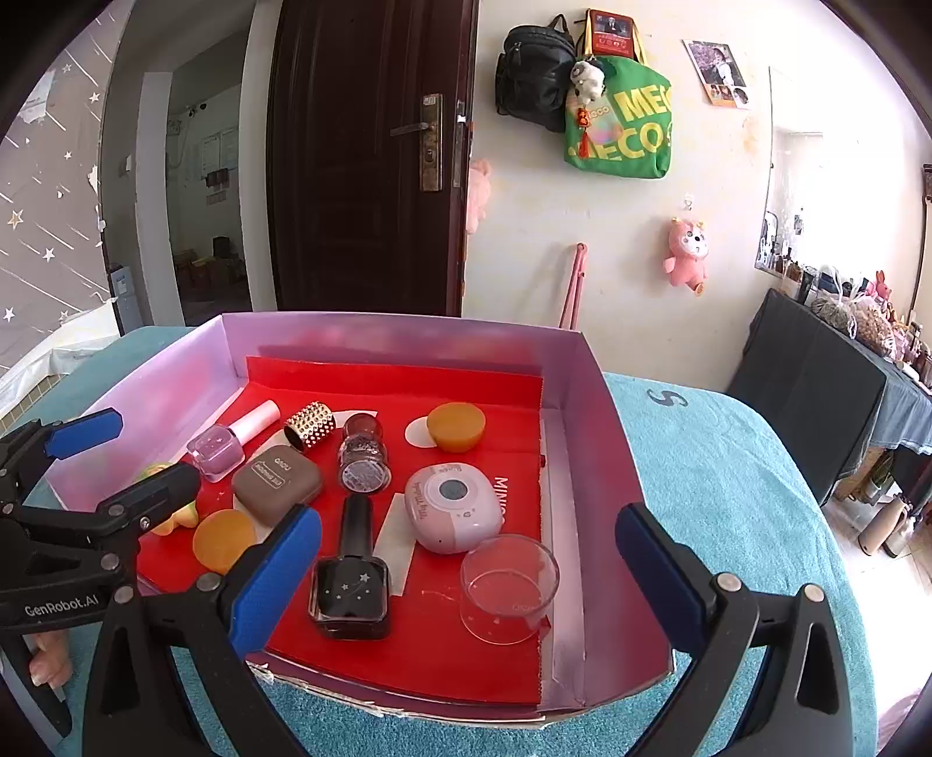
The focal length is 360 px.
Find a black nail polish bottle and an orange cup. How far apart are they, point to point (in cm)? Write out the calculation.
Black nail polish bottle: at (352, 573), depth: about 13.3 cm
Orange cup: at (456, 426), depth: about 22.2 cm
Difference across the image: about 7.0 cm
Depth difference = 22.2 - 13.3 = 8.9 cm
Distance = sqrt(difference across the image^2 + depth difference^2) = sqrt(7.0^2 + 8.9^2) = 11.3 cm
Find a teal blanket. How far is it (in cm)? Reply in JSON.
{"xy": [727, 477], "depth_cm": 21.1}
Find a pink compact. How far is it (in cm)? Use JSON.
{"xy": [455, 506], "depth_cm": 16.0}
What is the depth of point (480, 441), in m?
0.232
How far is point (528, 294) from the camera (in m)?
1.149
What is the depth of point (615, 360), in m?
1.209
